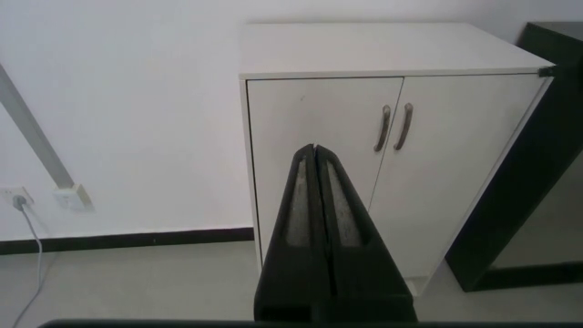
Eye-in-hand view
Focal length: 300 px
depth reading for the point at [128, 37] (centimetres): 61
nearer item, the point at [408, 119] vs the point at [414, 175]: point at [408, 119]
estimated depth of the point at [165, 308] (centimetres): 89
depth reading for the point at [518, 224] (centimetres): 70
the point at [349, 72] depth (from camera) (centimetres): 42
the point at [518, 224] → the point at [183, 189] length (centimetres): 87
